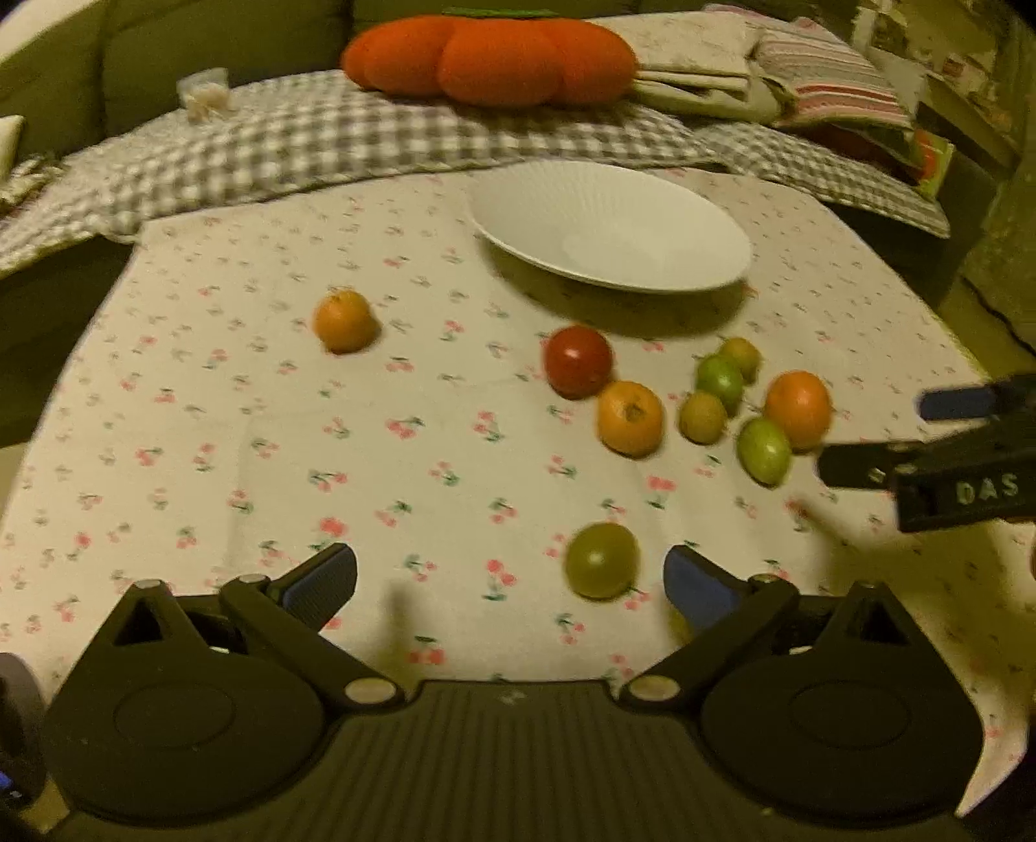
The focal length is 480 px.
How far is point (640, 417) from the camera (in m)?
0.214
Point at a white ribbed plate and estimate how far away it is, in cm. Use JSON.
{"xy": [599, 223], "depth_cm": 36.8}
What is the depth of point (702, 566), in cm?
11.8
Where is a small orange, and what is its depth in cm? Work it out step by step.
Location: (631, 413)
Edges: (630, 381), (630, 456)
Apparent size = 456 - 381 = 75 px
Physical size ≈ 3.5 cm
Depth = focal length * physical size / apparent size = 480 * 3.5 / 75 = 22.4 cm
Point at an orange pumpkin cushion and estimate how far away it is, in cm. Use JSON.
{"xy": [502, 63], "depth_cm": 37.5}
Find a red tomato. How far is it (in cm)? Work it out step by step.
Location: (577, 355)
Edges: (578, 325), (578, 398)
Apparent size = 398 - 325 = 73 px
Physical size ≈ 3.7 cm
Depth = focal length * physical size / apparent size = 480 * 3.7 / 73 = 24.3 cm
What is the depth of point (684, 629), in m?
0.175
